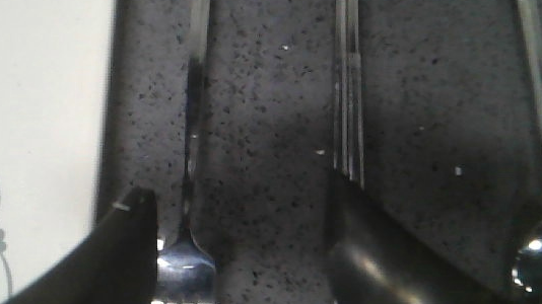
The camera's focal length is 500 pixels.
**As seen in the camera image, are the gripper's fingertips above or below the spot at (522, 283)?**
above

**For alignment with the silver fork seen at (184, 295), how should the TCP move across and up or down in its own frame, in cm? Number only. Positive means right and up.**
(-2.2, -6.6)

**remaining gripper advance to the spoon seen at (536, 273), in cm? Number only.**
5.5

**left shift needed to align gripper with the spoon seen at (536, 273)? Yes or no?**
no

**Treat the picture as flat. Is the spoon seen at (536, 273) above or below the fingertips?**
below

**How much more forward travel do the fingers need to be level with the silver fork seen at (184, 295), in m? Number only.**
0.048

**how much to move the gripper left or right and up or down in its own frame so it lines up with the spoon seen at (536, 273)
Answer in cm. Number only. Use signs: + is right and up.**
(11.0, -6.1)

